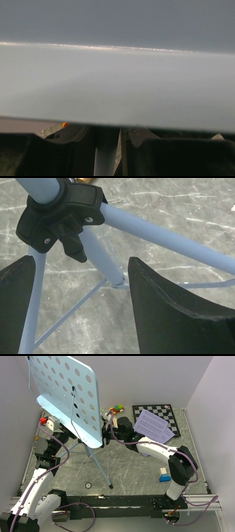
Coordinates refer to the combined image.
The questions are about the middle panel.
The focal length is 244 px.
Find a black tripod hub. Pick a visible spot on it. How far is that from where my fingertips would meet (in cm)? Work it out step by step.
Where the fingertips would meet: at (80, 261), depth ≈ 14.9 cm
Black tripod hub: at (60, 213), depth ≈ 15.3 cm
Forward = object depth - fingertip depth = 15.3 - 14.9 = 0.4 cm
Right of the fingertips ≈ -1.2 cm
Down from the fingertips ≈ -3.0 cm
Straight-line distance = √(forward² + right² + down²) = √(0.4² + (-1.2)² + (-3.0)²) = 3.3 cm
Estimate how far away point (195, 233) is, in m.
0.36
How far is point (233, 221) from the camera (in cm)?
35.1
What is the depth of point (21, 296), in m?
0.12
